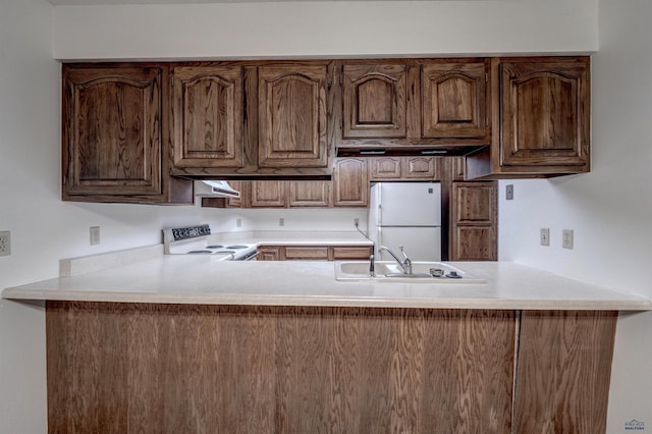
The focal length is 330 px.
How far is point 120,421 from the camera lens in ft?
5.29

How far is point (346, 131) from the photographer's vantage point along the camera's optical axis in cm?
172

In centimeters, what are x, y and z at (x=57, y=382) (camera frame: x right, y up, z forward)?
(-133, -82, 163)

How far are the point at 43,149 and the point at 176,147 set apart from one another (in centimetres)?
64

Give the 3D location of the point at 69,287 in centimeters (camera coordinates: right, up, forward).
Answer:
(-117, -32, 150)

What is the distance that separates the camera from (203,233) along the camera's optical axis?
10.8 ft

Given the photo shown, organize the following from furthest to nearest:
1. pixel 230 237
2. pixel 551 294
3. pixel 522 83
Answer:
pixel 230 237 > pixel 522 83 > pixel 551 294

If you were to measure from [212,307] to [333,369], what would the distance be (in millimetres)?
647

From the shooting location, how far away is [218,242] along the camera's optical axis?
385 centimetres

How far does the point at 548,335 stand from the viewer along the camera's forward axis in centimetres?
149

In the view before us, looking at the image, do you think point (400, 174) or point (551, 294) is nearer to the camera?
point (551, 294)

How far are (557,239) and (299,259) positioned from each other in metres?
2.60

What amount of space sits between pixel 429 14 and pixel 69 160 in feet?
6.65

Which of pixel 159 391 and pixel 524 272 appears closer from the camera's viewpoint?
pixel 159 391

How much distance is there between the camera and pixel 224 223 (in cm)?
403

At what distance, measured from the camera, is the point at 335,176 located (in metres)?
4.20

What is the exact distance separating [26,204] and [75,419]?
108cm

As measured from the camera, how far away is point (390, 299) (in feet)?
4.51

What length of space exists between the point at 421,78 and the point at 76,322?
2.13m

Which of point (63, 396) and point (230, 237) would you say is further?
point (230, 237)

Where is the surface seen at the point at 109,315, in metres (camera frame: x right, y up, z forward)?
(-1.07, -0.48, 1.62)

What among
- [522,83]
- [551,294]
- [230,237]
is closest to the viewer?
[551,294]

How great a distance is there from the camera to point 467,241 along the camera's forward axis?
3.81 meters
